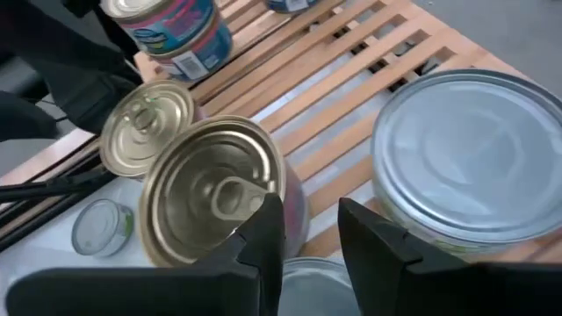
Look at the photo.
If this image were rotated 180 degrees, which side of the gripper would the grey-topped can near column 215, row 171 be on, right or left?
right

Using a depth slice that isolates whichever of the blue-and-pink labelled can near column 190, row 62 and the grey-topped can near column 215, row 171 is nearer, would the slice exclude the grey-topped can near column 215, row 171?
no

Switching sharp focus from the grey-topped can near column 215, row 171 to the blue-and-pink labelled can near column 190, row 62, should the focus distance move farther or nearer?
farther

